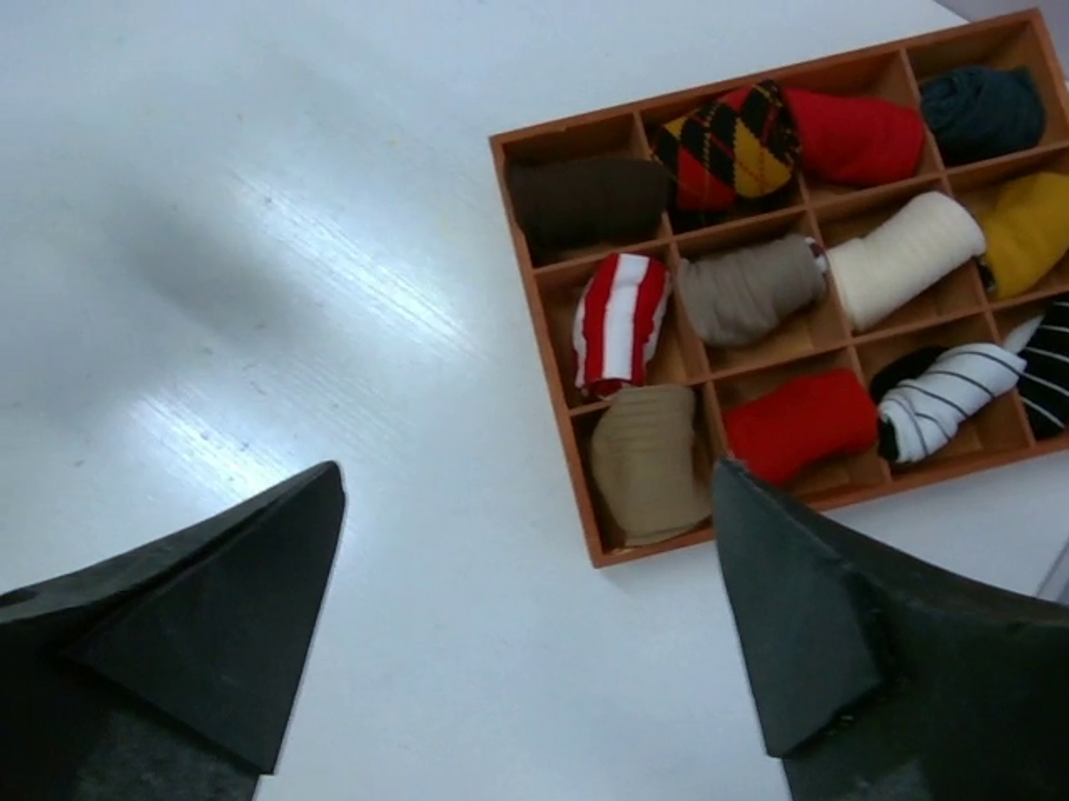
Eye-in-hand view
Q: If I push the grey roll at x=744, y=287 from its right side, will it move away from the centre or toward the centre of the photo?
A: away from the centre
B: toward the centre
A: B: toward the centre
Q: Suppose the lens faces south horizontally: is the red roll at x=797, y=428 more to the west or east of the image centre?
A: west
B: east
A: A: west
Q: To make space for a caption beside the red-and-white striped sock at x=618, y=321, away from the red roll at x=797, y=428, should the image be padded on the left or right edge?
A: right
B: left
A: B: left
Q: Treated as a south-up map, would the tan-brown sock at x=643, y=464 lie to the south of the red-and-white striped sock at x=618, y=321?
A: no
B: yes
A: A: no
